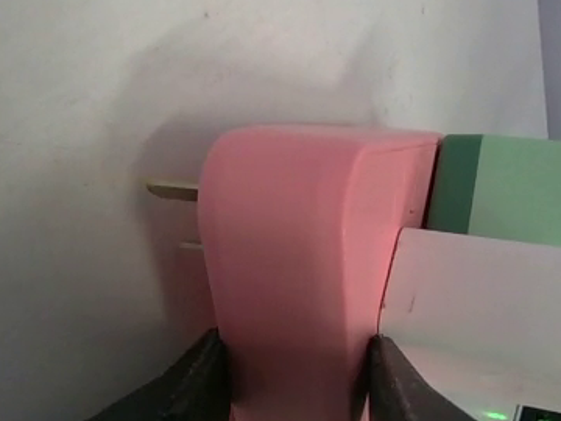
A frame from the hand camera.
distance the surface at (x=264, y=326) to the surface at (x=449, y=60) (cm) ... 22
camera depth of the surface at (x=449, y=60) (cm) ... 31
3D distance between the surface at (x=368, y=404) and the surface at (x=504, y=119) (cm) ... 32
viewer distance to the surface at (x=407, y=209) (cm) ... 16
the surface at (x=264, y=326) depth estimate (cm) ... 13
the surface at (x=415, y=117) depth from viewpoint (cm) ... 27
